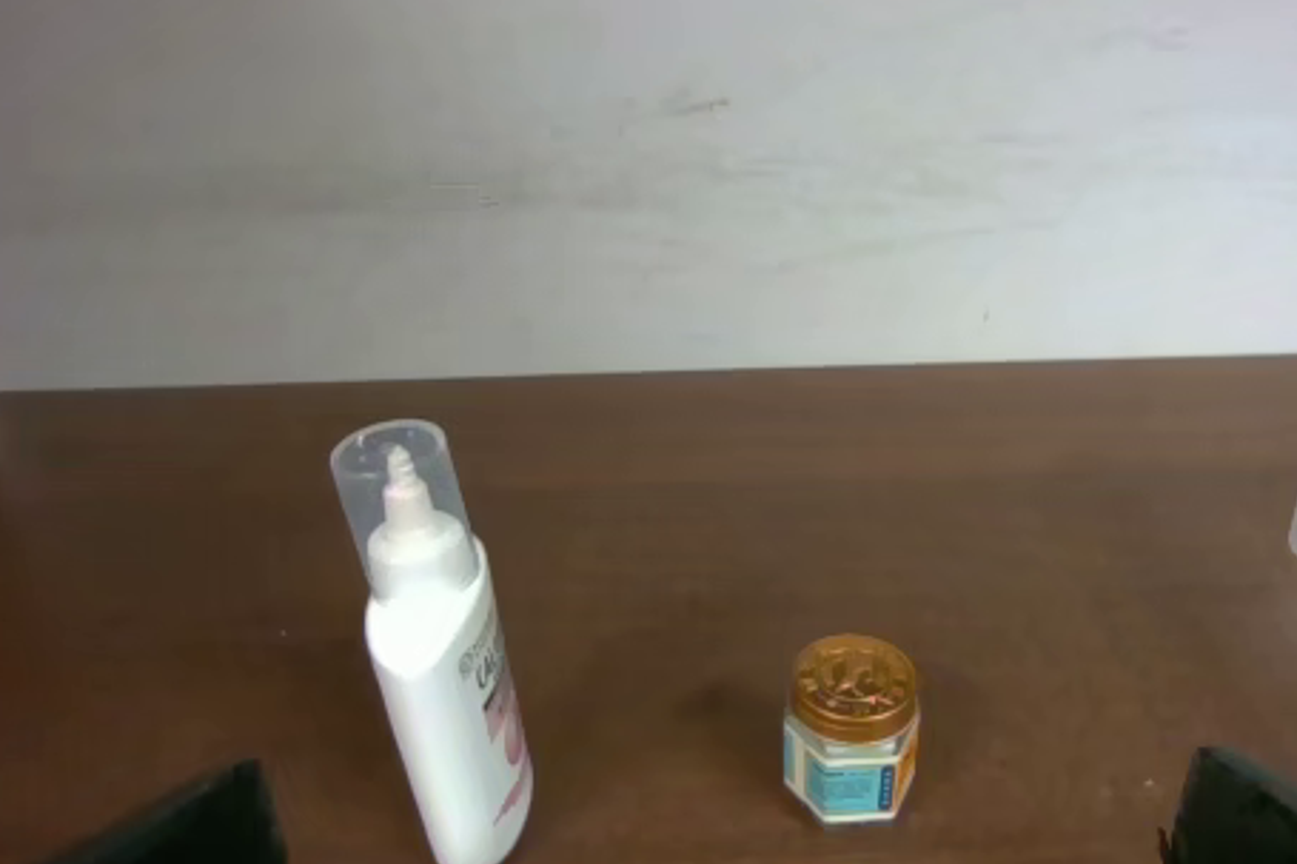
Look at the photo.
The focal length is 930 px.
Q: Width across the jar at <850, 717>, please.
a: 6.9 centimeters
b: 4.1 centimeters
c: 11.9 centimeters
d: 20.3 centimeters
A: b
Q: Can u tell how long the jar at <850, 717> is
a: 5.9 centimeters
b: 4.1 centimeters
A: a
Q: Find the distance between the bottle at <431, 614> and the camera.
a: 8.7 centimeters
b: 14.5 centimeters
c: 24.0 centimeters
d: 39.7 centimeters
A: c
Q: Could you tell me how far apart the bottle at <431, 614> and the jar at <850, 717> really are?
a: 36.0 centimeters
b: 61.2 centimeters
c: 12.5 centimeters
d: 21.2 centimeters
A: c
